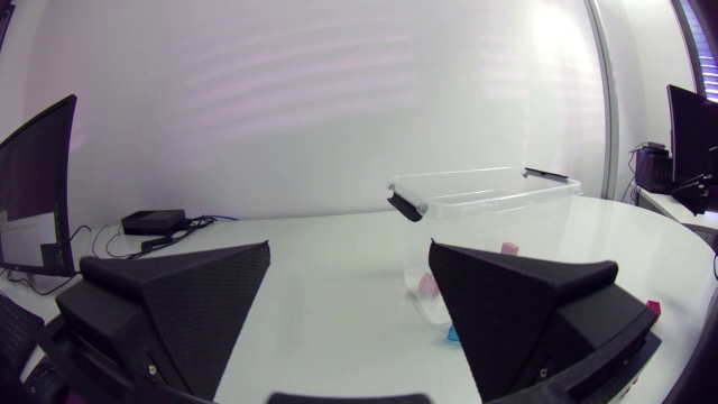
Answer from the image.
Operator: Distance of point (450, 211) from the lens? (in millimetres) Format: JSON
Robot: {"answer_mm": 231}
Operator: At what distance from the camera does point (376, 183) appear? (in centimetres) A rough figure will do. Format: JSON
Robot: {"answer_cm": 81}
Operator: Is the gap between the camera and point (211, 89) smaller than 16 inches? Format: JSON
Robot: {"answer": false}
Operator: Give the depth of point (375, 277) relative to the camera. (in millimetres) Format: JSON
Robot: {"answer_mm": 431}
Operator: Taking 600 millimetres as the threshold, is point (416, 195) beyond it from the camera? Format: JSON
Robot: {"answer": false}
